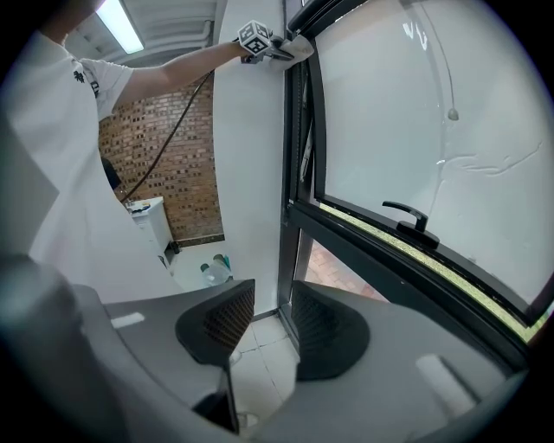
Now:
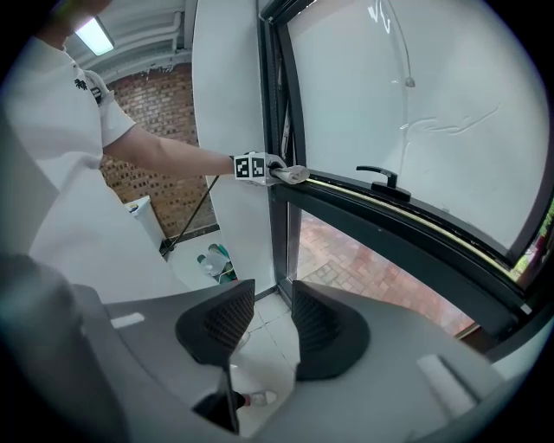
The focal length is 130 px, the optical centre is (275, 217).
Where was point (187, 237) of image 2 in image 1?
[194, 243]
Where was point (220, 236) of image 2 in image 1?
[226, 247]
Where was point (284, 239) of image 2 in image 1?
[292, 264]
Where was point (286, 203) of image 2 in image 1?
[299, 230]
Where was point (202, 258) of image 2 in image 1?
[206, 267]
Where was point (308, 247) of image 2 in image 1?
[316, 270]
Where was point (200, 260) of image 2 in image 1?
[203, 269]
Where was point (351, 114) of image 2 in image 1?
[381, 141]
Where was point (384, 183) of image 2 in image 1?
[412, 225]
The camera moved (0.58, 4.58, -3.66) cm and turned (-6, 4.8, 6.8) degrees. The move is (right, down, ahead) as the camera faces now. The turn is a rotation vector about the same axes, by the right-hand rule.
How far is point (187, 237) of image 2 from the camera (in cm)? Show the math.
Match in image 1: (194, 243)
Lens distortion: too large to triangulate
Estimated depth: about 160.1 cm
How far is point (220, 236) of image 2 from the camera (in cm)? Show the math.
Match in image 1: (226, 247)
Lens distortion: small
With the camera's turn undone = (226, 247) rotated by (6, -4.8, -6.8) degrees = (218, 240)
Parallax in y = 240 - 236 = 4 px, too small to triangulate
Estimated depth: about 167.1 cm
